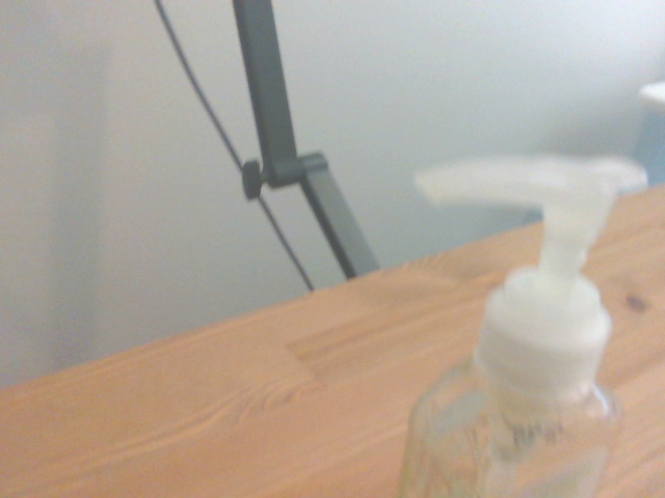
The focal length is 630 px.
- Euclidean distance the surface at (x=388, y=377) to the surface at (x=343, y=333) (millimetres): 41
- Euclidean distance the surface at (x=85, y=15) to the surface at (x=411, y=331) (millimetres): 331
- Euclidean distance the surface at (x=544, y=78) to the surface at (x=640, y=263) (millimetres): 409
